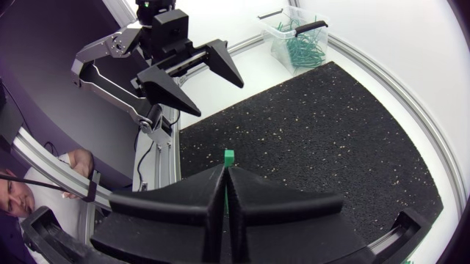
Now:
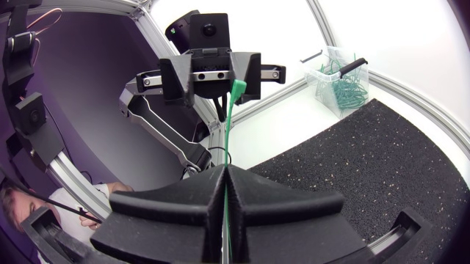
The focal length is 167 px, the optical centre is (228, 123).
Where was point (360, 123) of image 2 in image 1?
[314, 82]
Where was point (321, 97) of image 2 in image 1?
[276, 54]
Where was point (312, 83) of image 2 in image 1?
[269, 39]
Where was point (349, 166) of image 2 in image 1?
[298, 123]
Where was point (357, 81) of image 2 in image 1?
[315, 42]
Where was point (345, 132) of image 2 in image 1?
[297, 89]
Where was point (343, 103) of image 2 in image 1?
[297, 61]
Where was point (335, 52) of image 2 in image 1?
[297, 12]
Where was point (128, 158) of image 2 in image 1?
[87, 122]
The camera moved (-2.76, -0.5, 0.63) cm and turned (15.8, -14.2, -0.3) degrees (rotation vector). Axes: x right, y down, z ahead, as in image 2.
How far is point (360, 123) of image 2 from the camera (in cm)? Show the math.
Same point in image 1: (314, 82)
Lens distortion: too large to triangulate
Estimated depth ≈ 38.0 cm
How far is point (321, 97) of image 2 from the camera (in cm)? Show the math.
Same point in image 1: (276, 54)
Lens distortion: too large to triangulate
Estimated depth ≈ 55.5 cm
